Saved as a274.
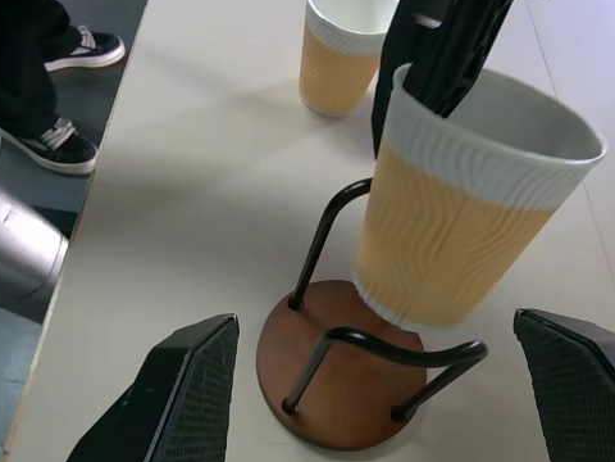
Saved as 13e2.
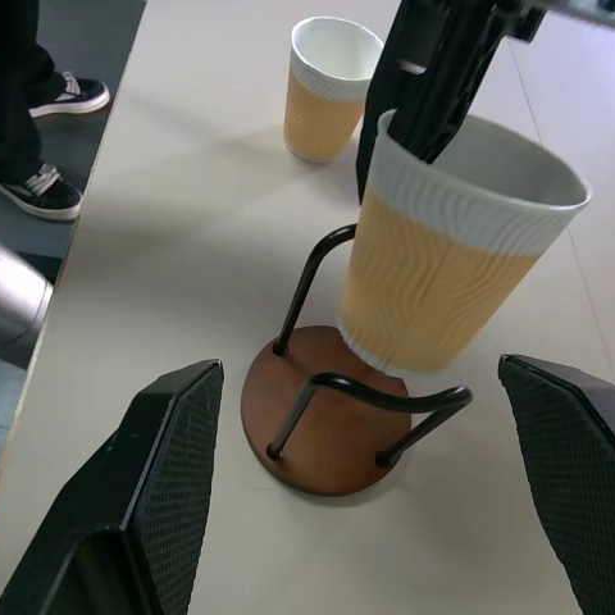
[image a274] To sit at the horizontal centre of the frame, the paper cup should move left.
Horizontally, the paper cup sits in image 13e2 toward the right.
